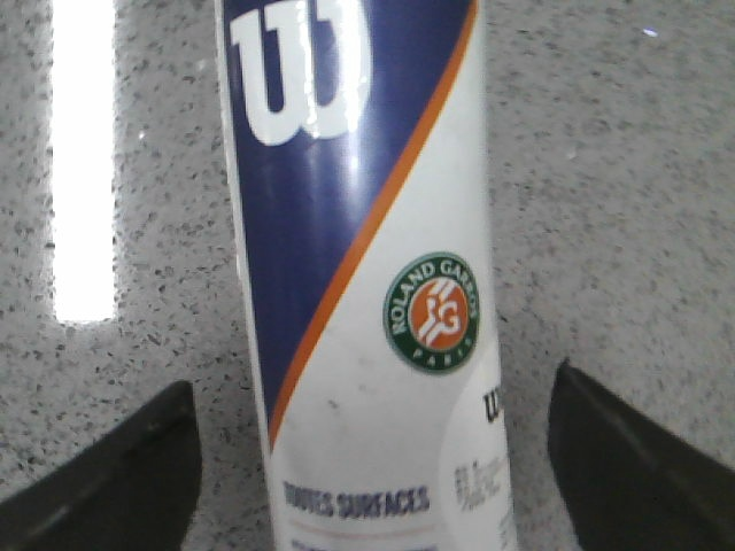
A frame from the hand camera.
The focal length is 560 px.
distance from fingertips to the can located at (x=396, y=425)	2.6 centimetres.
